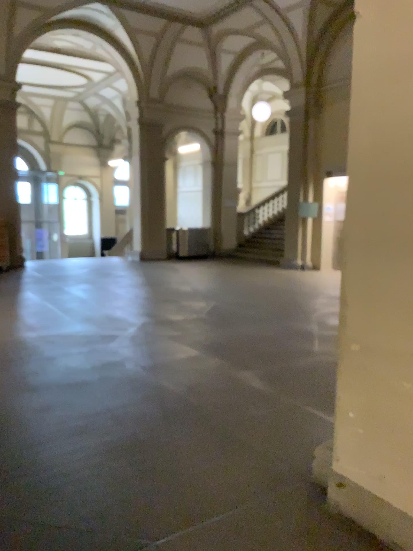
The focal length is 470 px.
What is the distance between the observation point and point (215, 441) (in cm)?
316

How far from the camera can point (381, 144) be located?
2068mm

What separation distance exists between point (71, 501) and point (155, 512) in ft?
1.52

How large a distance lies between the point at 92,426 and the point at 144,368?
4.09ft

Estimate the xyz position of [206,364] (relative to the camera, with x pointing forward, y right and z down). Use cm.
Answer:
(471, -1, 91)

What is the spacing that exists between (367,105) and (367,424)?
1.49 metres

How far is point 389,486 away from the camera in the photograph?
215 centimetres

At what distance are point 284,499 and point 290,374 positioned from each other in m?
1.96

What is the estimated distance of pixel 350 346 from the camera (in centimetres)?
229

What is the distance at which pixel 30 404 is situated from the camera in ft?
12.1

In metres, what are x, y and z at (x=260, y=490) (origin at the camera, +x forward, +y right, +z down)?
(2.60, 0.30, 1.21)

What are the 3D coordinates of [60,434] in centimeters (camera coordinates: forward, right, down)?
(321, -101, 111)

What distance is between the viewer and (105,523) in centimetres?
233

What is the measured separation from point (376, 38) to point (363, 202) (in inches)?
28.3

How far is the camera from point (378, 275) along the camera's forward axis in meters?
2.12

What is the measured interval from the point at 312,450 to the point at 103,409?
161 centimetres

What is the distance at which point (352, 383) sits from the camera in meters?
2.30

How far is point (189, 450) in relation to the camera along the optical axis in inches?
120
